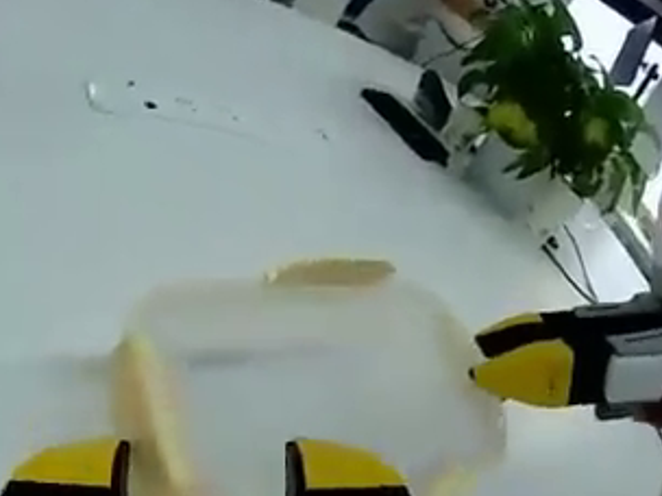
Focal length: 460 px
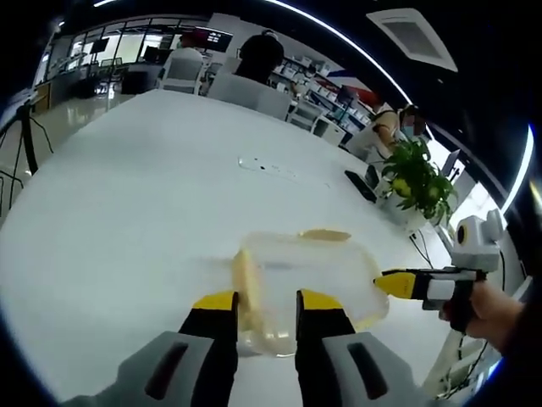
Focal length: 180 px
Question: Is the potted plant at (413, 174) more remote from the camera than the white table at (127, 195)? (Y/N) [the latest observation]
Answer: Y

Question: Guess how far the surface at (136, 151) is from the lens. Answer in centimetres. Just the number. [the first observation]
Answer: 30

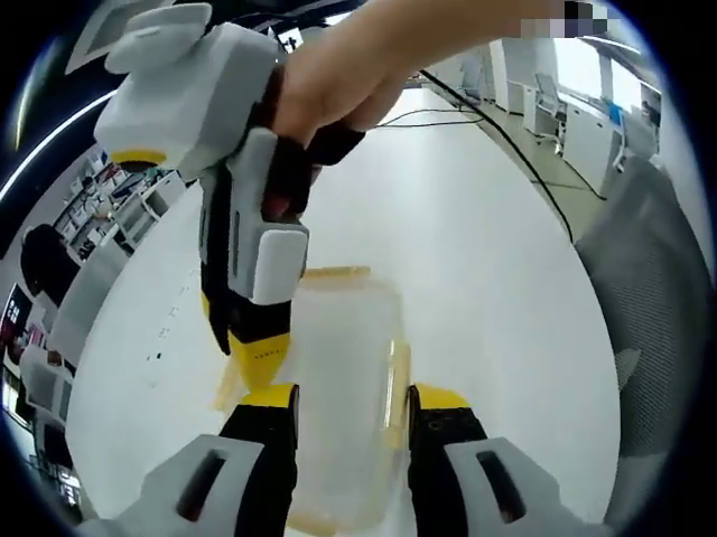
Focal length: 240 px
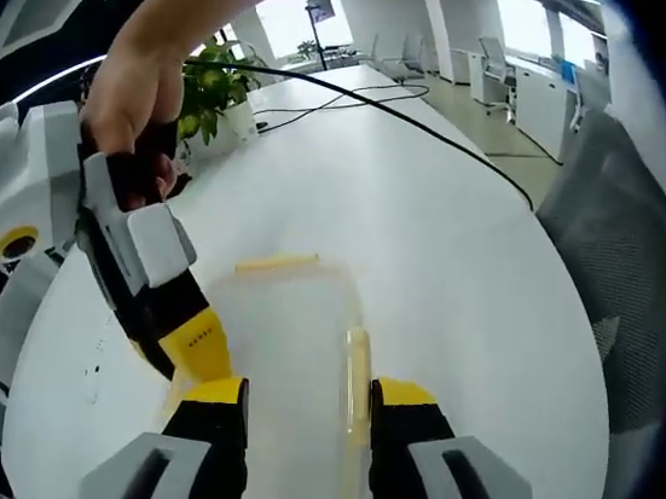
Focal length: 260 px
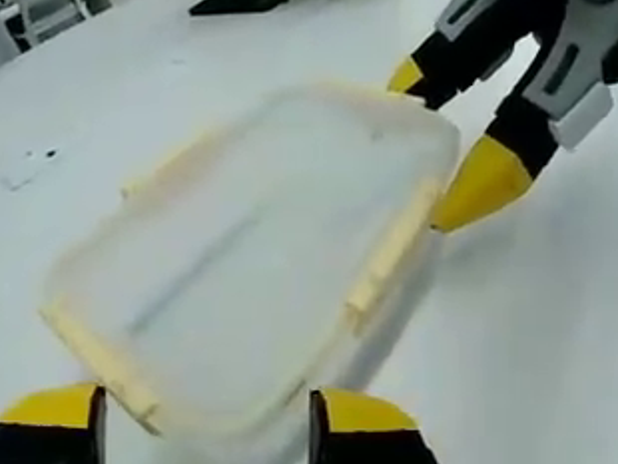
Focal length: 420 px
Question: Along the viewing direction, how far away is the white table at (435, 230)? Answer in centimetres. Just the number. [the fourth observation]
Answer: 26

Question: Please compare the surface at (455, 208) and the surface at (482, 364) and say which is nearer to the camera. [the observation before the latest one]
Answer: surface at (482, 364)

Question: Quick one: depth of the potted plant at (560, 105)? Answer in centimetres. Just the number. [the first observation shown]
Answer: 58

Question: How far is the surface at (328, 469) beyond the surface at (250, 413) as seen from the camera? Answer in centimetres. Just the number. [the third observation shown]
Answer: 7

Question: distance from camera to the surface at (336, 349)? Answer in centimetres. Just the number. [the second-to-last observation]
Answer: 19

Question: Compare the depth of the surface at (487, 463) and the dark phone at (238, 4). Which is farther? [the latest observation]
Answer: dark phone at (238, 4)

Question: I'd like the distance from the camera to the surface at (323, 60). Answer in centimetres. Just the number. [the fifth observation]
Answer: 42

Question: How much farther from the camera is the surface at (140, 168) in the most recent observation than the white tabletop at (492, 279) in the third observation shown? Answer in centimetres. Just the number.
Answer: 9

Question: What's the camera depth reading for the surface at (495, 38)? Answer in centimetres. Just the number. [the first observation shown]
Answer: 63

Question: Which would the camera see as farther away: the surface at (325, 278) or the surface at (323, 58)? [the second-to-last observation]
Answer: surface at (323, 58)

